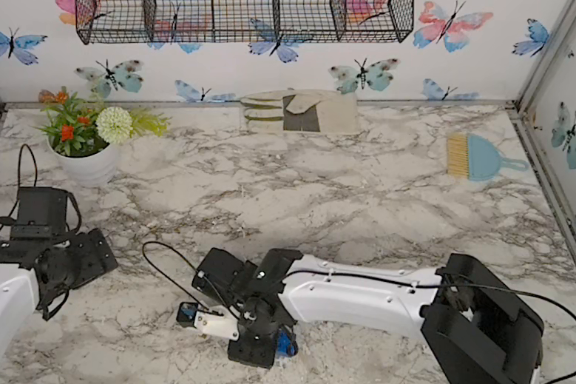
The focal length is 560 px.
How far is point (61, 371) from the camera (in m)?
0.871
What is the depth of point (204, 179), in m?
1.106
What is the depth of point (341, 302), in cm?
58.4
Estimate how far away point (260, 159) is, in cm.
114.5
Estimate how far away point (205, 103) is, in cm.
126.7
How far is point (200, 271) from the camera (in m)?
0.715
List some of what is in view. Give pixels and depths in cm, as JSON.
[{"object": "potted flower plant", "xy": [83, 137], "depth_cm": 98.6}, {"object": "folded beige cloth", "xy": [311, 111], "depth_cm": 122.3}]
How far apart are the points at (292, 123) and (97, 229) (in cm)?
52.3
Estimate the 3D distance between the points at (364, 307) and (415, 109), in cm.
77.3
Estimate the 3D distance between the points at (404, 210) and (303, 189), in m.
0.196
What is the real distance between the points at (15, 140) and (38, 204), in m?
0.547
